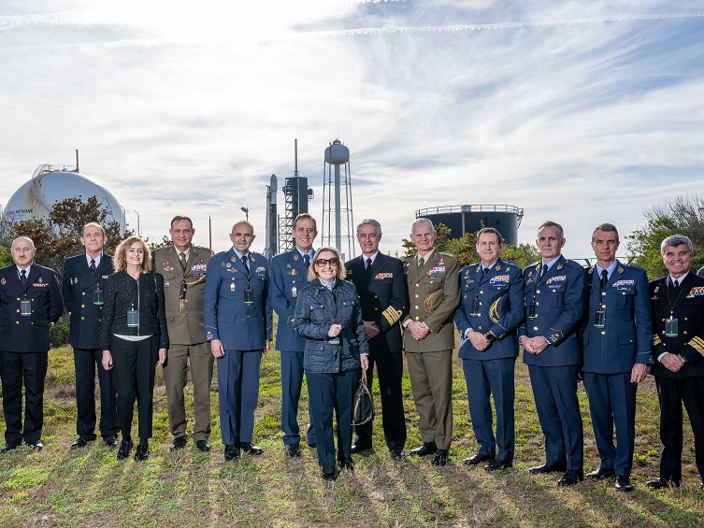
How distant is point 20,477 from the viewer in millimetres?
5987

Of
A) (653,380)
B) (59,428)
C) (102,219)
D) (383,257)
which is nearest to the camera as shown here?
(383,257)

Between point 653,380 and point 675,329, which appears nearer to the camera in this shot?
point 675,329

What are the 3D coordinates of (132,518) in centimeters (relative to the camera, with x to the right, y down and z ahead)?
(-164, 190, 492)

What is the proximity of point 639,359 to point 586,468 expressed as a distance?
1335 millimetres

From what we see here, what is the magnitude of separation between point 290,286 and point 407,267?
1186 millimetres

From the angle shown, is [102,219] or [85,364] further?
[102,219]

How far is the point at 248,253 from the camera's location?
686 cm

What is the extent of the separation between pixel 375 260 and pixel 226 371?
1847 millimetres

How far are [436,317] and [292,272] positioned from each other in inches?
59.1

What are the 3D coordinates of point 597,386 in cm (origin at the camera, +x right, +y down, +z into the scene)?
(209, 105, 582)

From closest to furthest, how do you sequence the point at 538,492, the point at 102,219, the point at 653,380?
1. the point at 538,492
2. the point at 653,380
3. the point at 102,219

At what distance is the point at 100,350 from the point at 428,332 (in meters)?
3.54

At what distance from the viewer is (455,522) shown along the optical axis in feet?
15.9

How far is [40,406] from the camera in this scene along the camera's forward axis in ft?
23.8

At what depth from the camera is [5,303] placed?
714cm

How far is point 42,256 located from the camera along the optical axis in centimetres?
2141

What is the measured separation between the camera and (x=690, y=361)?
5.47m

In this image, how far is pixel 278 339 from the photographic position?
22.0 ft

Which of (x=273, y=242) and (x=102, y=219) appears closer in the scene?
(x=102, y=219)

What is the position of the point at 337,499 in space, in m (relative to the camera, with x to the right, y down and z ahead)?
(-0.12, 1.88, 5.32)

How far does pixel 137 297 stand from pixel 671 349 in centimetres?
475

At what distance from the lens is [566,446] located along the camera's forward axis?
6.03 meters
